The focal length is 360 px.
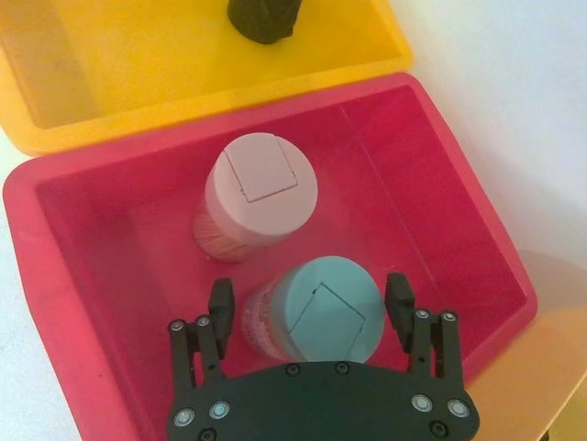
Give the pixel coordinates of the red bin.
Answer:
(87,304)

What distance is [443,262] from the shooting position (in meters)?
0.271

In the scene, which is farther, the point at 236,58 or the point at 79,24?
the point at 236,58

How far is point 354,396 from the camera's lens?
10.5 cm

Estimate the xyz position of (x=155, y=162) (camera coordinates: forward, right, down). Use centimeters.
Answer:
(17.1, -6.7, -2.8)

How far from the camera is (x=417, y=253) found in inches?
11.29

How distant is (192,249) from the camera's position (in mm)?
221

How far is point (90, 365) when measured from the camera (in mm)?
129

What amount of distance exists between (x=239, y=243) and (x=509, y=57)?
0.225 metres

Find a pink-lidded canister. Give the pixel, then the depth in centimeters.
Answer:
(259, 179), 16.2 centimeters

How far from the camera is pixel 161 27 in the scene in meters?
0.256

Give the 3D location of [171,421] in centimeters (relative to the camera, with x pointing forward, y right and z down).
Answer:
(10.1, -3.5, 5.7)

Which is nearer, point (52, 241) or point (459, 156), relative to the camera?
point (52, 241)

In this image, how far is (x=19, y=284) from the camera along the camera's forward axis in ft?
0.615

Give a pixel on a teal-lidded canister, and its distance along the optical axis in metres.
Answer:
[321, 308], 0.157 metres

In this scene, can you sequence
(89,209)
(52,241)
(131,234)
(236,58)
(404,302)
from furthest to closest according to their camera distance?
(236,58)
(131,234)
(89,209)
(404,302)
(52,241)

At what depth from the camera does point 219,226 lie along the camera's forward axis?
0.168 meters

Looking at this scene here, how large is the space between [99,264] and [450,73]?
11.12 inches

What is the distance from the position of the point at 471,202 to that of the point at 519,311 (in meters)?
0.073
